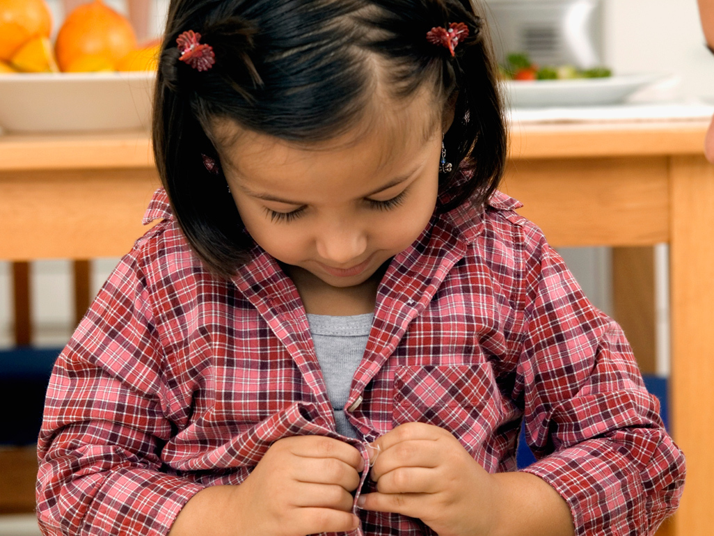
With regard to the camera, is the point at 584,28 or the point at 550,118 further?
the point at 584,28

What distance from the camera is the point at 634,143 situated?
902 millimetres

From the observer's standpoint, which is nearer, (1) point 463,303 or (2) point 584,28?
(1) point 463,303

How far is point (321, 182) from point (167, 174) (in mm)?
173

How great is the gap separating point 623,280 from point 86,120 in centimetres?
114

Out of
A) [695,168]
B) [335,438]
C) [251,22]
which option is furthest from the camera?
[695,168]

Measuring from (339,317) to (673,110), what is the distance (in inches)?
21.2

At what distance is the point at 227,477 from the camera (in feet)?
2.57

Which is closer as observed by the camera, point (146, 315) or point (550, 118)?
point (146, 315)

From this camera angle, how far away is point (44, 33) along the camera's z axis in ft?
3.52

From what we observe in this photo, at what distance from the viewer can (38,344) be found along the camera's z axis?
288 cm

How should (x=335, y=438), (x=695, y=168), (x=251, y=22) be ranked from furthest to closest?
1. (x=695, y=168)
2. (x=335, y=438)
3. (x=251, y=22)

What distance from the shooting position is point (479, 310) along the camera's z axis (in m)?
0.77

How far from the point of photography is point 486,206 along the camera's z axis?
2.70 feet

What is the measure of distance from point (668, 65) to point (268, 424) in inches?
94.7

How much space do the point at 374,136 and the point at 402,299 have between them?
197 mm

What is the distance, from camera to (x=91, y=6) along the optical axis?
1.09 metres

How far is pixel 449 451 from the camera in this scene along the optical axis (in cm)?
69

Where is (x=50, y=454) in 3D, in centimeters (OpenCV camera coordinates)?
(-28, 17, 77)

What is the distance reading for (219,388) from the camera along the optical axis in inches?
29.8

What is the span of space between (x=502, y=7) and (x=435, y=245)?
2158 millimetres

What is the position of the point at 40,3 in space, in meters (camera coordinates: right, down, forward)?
(-0.39, -0.33, 1.05)

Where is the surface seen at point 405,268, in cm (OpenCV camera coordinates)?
(4, 0, 78)
